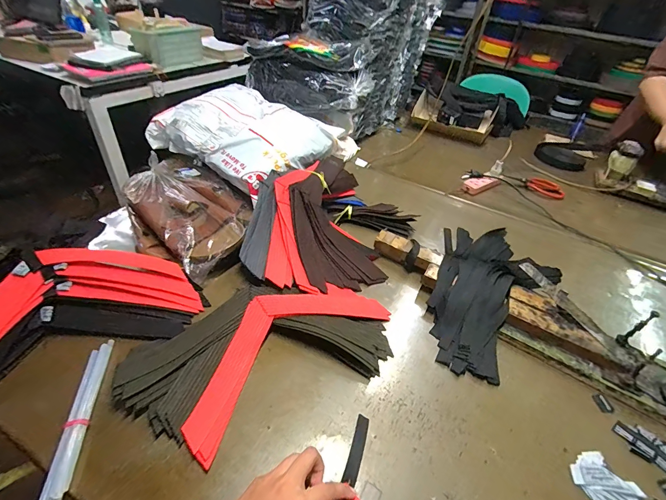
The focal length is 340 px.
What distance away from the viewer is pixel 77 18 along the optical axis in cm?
158.6

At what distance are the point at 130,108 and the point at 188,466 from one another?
134.7 cm

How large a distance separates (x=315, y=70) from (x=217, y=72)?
3.358ft

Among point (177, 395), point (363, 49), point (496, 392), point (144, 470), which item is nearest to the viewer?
point (144, 470)

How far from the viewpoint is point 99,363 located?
447mm

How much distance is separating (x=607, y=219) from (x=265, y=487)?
1196 millimetres

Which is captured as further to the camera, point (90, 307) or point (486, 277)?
point (486, 277)

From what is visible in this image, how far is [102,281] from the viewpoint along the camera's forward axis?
1.697ft

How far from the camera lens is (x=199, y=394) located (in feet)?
1.428

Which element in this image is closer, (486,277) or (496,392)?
(496,392)

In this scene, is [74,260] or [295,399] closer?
[295,399]

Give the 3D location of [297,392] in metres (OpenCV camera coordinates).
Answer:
(-0.048, 0.192, 0.459)

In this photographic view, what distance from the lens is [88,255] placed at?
1.729 ft

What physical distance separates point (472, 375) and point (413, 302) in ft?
0.489

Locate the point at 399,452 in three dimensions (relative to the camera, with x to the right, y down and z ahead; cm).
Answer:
(8.2, 24.8, 41.5)

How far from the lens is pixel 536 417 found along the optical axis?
1.540 ft

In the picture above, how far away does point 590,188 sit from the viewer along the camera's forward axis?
3.440ft

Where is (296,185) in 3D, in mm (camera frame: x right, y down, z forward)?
(-66, -116, 614)

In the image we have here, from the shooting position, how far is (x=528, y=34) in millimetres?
2133

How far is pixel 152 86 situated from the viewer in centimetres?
135.7

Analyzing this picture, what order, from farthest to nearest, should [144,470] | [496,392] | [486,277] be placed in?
[486,277] > [496,392] > [144,470]

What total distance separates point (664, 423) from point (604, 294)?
0.903 feet

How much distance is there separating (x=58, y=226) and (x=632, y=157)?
8.034 ft
